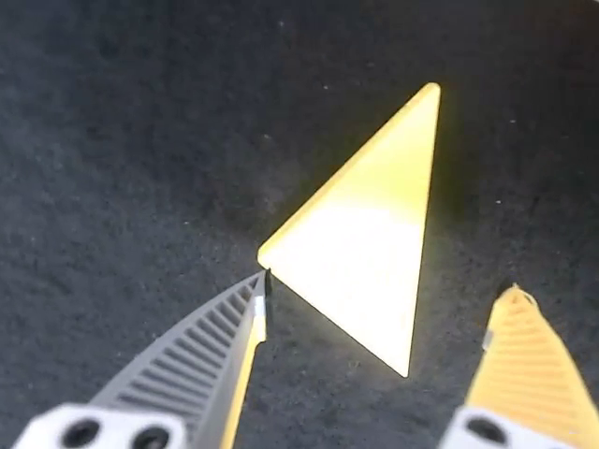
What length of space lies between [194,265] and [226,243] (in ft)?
0.042

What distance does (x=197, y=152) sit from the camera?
11.6 cm

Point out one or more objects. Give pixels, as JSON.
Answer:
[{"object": "yellow triangle", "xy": [360, 253]}]

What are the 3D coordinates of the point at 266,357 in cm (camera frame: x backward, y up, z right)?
(-14.9, -4.9, -0.8)

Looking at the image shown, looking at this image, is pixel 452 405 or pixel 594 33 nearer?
pixel 594 33

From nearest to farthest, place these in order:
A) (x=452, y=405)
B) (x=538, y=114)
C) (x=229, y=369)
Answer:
(x=229, y=369) → (x=538, y=114) → (x=452, y=405)

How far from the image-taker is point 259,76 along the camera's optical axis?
108mm

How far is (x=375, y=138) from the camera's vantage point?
11.5 centimetres

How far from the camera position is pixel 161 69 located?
107 millimetres

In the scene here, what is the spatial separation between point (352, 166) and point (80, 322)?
10.1 cm

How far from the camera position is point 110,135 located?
0.113 m

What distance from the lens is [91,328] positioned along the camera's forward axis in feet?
0.464

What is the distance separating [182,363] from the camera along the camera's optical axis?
92mm

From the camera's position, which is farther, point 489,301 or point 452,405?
point 452,405

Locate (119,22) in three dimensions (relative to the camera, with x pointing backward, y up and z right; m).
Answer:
(-0.101, 0.047, -0.040)

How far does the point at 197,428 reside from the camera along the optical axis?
0.250ft

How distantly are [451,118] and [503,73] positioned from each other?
1.6 centimetres
